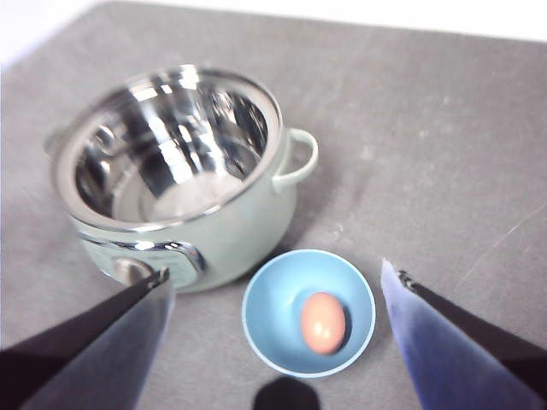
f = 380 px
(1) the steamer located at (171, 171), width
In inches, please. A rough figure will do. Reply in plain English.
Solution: The steamer located at (171, 171): about 9 inches.
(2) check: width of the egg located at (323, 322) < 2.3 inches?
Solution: yes
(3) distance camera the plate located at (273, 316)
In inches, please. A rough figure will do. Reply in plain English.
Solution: Its depth is about 15 inches.
